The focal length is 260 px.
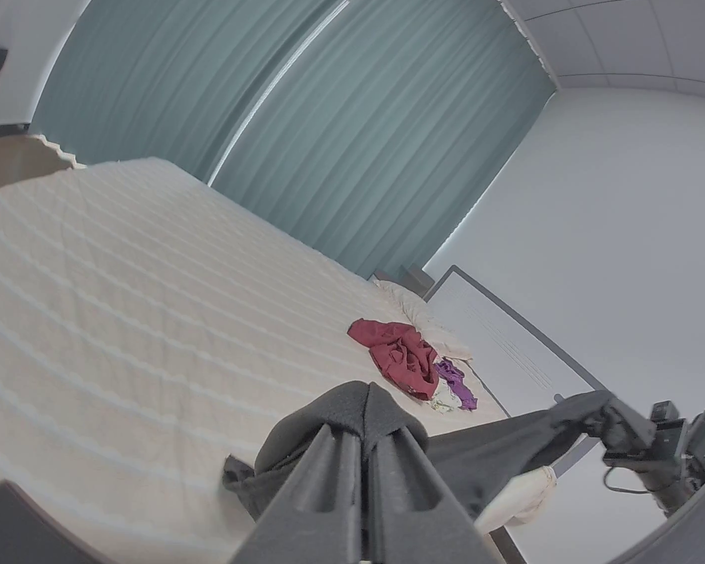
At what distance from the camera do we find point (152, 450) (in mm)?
241

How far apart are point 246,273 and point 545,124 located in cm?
259.0

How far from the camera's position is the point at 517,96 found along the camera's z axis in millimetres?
1663

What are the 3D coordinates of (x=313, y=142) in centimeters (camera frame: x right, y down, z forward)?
(-26.0, -90.7, 154.9)

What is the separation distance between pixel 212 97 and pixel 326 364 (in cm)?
166.6

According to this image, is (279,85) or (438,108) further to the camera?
(438,108)

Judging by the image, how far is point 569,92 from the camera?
1550 mm

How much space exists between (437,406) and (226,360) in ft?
2.245

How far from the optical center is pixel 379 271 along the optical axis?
84.50 inches

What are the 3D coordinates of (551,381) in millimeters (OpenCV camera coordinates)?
(961, 491, 1006)

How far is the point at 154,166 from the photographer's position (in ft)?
3.133

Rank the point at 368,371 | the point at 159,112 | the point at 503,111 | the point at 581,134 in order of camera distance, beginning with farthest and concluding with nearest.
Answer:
the point at 503,111, the point at 581,134, the point at 159,112, the point at 368,371

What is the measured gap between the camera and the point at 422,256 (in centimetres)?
218.9

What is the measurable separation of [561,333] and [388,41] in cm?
206.9

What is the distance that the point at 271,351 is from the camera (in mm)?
569

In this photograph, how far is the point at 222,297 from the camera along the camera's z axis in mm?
610

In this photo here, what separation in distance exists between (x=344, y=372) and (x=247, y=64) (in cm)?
176.0

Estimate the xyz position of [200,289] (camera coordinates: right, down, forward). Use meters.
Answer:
(-0.368, 0.020, 0.576)

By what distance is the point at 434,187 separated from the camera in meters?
1.913

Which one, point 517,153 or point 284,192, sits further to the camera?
point 517,153

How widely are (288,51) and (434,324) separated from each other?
188.8 cm

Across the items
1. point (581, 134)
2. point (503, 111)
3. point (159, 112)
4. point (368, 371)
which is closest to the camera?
point (368, 371)

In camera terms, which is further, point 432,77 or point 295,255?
point 432,77
